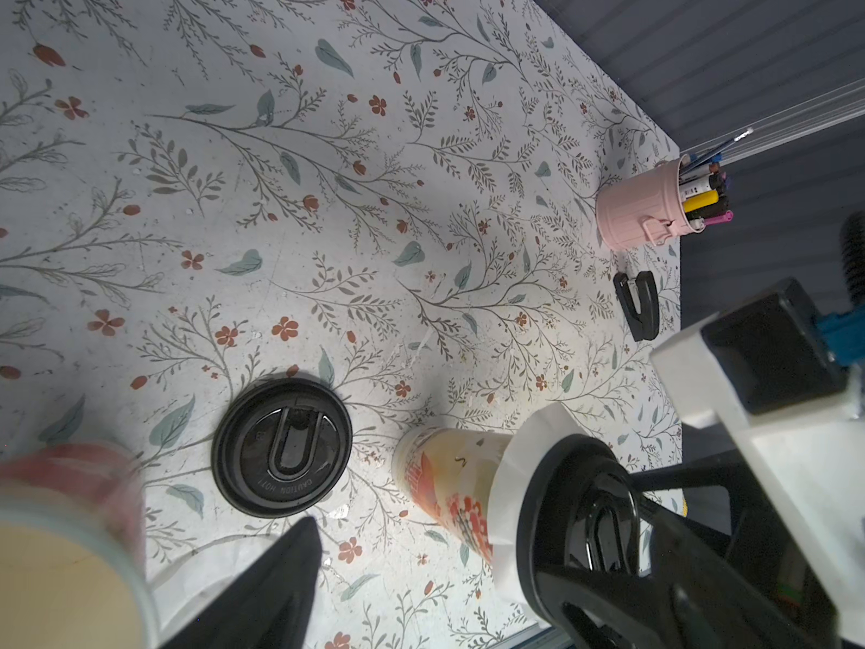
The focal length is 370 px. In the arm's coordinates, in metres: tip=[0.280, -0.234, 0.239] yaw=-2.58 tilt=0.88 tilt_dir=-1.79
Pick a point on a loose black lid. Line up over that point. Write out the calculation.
Loose black lid: pixel (281, 446)
Going straight down, the gripper lands at: (288, 434)
Gap right in the picture ~ -0.003 m
Gap up in the picture ~ -0.007 m
Picture right, in the arm's axes = (cos(yaw), sin(yaw)) = (cos(-2.58), sin(-2.58)) = (-0.846, -0.533)
Picture up, in the arm's axes = (-sin(yaw), cos(yaw)) = (0.533, -0.846)
Move = gap right * picture right + gap up * picture up = -0.003 * (-0.846, -0.533) + (-0.007) * (0.533, -0.846) = (-0.001, 0.008) m
Goal = tip + move = (0.280, -0.234) + (-0.001, 0.008) = (0.279, -0.226) m
Length of the move = sqrt((-0.001)**2 + 0.008**2) = 0.008 m
Lined up before moving (within 0.02 m)? 0.008 < 0.02, so yes
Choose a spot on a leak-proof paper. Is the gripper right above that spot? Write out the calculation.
Leak-proof paper: pixel (511, 496)
Going straight down, the gripper lands at: (288, 434)
Gap right in the picture ~ 0.063 m
Gap up in the picture ~ -0.016 m
Picture right, in the arm's axes = (cos(yaw), sin(yaw)) = (cos(-2.58), sin(-2.58)) = (-0.846, -0.533)
Picture up, in the arm's axes = (-sin(yaw), cos(yaw)) = (0.533, -0.846)
Move = gap right * picture right + gap up * picture up = 0.063 * (-0.846, -0.533) + (-0.016) * (0.533, -0.846) = (-0.062, -0.020) m
Goal = tip + move = (0.280, -0.234) + (-0.062, -0.020) = (0.218, -0.254) m
Length of the move = sqrt((-0.062)**2 + (-0.020)**2) = 0.065 m
Lined up (within 0.02 m)? 0.065 >= 0.02, so no
